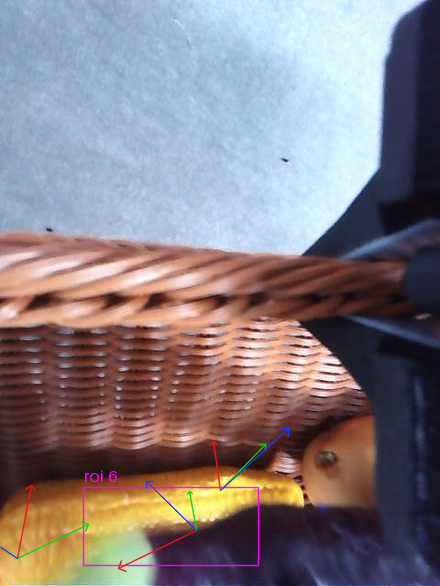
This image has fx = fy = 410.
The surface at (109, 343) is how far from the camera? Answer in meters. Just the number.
0.170

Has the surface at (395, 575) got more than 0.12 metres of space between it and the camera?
yes

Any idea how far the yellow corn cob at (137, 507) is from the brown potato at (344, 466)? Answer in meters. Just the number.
0.100

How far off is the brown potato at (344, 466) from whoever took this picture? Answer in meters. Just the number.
0.200

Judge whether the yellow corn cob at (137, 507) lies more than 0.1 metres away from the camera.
yes

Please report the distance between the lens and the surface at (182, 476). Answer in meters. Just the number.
0.210

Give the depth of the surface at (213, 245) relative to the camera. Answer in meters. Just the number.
0.297

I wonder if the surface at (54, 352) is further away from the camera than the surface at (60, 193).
no

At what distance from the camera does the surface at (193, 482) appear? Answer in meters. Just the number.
0.208

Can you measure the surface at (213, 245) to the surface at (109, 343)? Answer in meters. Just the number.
0.144

